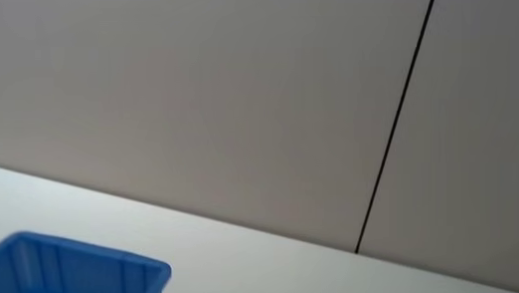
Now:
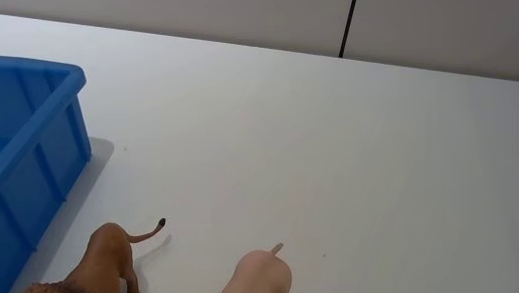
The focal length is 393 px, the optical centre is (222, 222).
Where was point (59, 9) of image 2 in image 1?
[137, 192]
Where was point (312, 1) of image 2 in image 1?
[336, 212]
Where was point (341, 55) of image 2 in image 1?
[357, 251]
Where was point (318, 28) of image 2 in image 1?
[340, 230]
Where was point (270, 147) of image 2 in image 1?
out of view
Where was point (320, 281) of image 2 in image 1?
out of view
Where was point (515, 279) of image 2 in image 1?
out of view
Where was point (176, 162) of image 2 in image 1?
out of view
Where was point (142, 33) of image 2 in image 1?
[200, 217]
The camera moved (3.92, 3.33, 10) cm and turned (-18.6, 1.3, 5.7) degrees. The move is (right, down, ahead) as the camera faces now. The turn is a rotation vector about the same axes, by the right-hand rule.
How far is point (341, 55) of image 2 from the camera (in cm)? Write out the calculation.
In image 1: (357, 251)
Lens distortion: small
With the camera's turn undone = (357, 251) rotated by (18.6, -1.3, -5.7) degrees = (347, 108)
Disparity in y = 108 - 55 = 53 px
Pixels from centre = 108 - 222 = -114 px
Depth = (focal length * move down - pixels from centre * move ahead) / disparity = (393 * 3.33 - (-114) * 10) / 53 = (1308.69 - (-1140)) / 53 = 2448.69 / 53 = 46.2 cm
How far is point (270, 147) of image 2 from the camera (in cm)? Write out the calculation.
In image 1: out of view, so can't triangulate
Estimated depth ~ 33.9 cm
